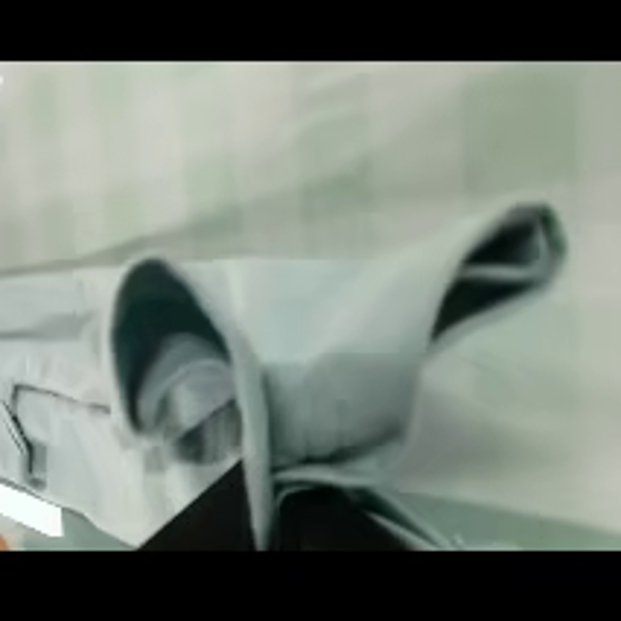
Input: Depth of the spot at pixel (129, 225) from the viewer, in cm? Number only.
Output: 38.1
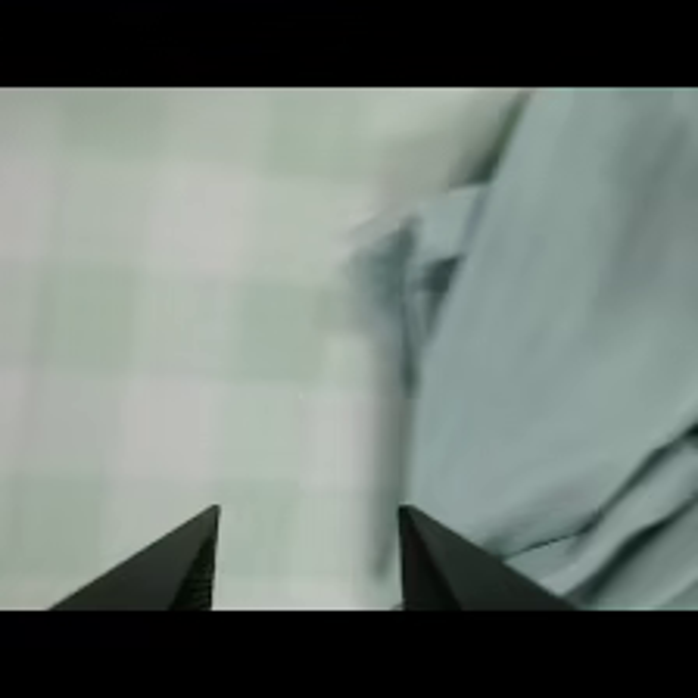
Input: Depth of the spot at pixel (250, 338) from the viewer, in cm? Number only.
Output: 30.2
